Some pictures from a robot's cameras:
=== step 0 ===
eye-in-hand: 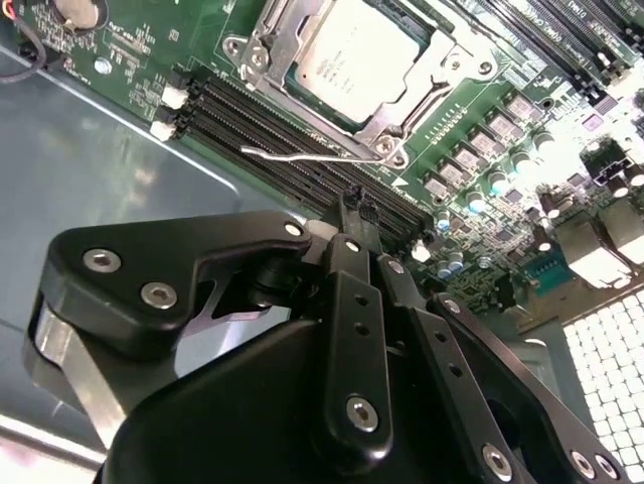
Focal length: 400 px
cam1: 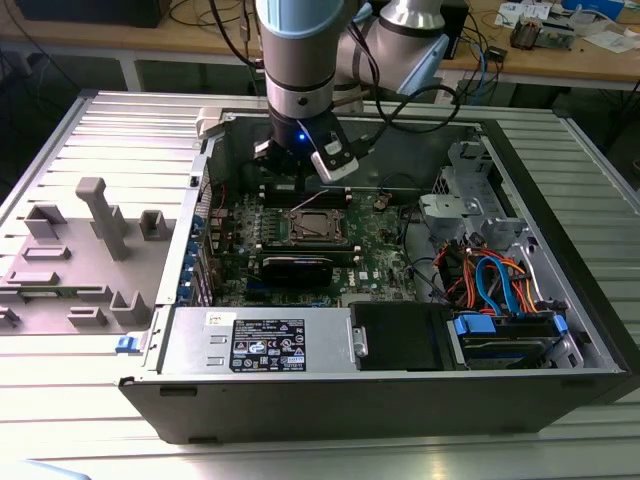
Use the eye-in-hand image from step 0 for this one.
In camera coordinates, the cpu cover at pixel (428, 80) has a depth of 16.6 cm.
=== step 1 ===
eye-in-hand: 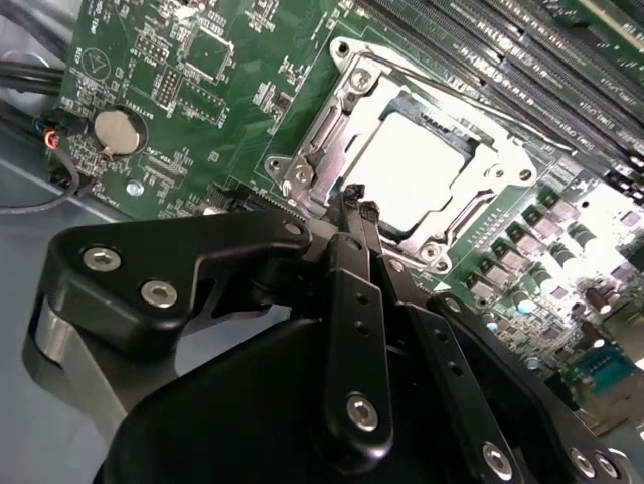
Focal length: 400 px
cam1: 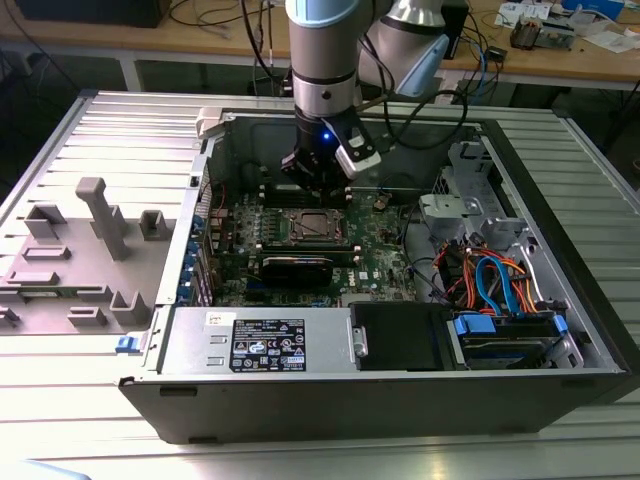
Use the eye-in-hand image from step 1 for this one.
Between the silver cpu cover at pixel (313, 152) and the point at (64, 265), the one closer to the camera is the point at (64, 265).
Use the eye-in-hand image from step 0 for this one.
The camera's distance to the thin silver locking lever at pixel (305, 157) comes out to 20.2 cm.
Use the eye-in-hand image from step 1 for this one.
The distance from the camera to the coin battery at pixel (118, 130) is 17.1 cm.
